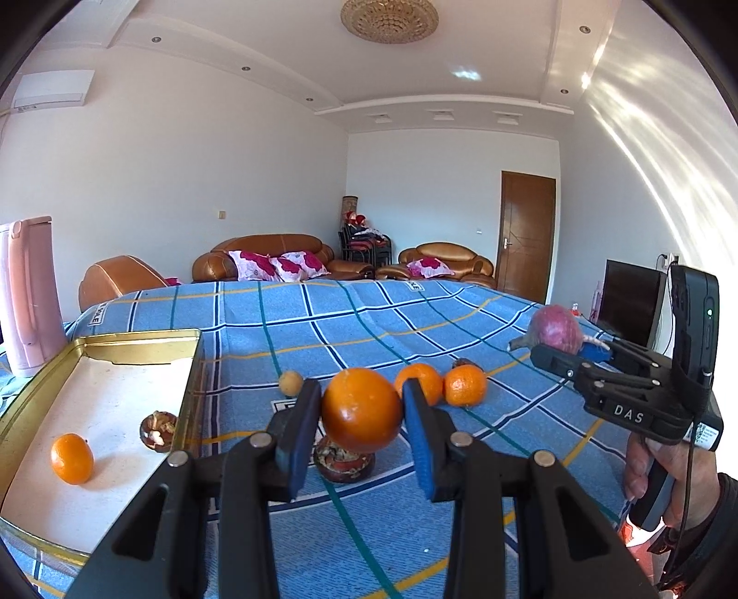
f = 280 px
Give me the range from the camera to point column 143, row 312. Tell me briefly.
Point column 143, row 312 is at a depth of 36.2 cm.
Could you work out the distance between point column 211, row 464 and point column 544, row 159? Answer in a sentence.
As the crow flies, point column 211, row 464 to point column 544, row 159 is 484.7 cm.
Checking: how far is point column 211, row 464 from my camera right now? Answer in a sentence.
In camera coordinates, point column 211, row 464 has a depth of 6.8 cm.
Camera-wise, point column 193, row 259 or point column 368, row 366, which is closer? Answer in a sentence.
Of point column 193, row 259 and point column 368, row 366, the lower depth value goes to point column 368, row 366.
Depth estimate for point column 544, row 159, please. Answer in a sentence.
Point column 544, row 159 appears at a camera distance of 314.6 cm.
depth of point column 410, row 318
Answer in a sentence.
The distance between the lens and point column 410, row 318 is 49.2 cm.
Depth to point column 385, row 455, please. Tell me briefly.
Point column 385, row 455 is at a depth of 19.9 cm.
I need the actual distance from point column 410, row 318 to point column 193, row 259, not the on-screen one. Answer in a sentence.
The 3D distance between point column 410, row 318 and point column 193, row 259 comes to 264.0 cm.
